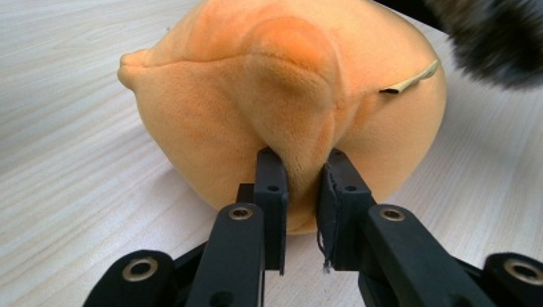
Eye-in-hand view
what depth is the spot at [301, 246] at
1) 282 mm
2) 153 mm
2) 153 mm
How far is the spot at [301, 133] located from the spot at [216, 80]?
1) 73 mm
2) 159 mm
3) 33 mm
3) 33 mm
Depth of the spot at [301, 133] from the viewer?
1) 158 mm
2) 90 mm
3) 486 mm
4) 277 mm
2) 90 mm
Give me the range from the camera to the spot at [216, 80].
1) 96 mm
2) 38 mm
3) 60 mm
1) 96 mm
